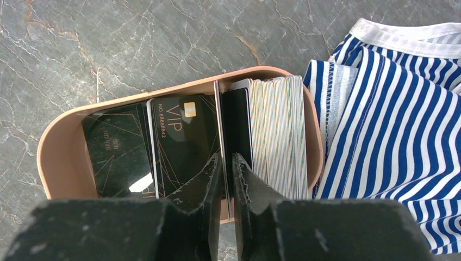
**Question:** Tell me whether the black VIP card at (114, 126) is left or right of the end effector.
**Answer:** left

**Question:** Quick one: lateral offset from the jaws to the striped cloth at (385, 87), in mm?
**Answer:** right 117

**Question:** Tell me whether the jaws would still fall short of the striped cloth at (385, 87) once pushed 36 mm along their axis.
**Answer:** yep

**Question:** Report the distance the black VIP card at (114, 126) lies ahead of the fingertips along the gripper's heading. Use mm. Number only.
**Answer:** 34

